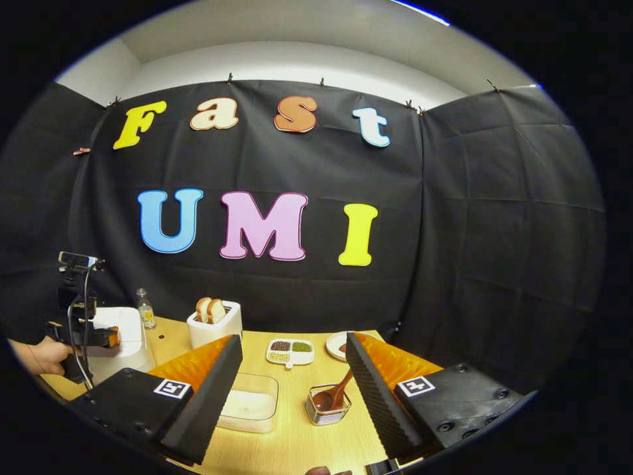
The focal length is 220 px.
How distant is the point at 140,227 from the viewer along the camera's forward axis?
0.694 meters

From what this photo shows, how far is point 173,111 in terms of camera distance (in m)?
0.682

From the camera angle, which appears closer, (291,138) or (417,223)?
(291,138)

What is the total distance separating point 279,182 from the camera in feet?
2.745

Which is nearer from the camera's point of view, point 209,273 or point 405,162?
point 209,273

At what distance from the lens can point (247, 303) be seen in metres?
0.826

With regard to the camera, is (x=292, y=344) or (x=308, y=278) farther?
(x=308, y=278)

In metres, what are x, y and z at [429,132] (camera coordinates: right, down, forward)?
(0.671, -0.681, 0.947)

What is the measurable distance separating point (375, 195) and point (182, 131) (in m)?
0.968

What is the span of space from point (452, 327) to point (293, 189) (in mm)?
988

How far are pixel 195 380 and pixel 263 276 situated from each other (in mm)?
795

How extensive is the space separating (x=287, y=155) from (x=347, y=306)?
802mm

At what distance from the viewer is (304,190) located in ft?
2.822

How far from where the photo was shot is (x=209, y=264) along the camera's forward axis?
2.599 feet

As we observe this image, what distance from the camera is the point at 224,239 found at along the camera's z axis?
800 mm

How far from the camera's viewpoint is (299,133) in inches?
33.19

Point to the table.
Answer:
(292, 448)

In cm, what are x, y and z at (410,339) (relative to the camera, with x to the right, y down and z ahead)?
(50.6, 58.9, 90.4)

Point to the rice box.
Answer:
(249,406)

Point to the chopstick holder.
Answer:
(327, 416)
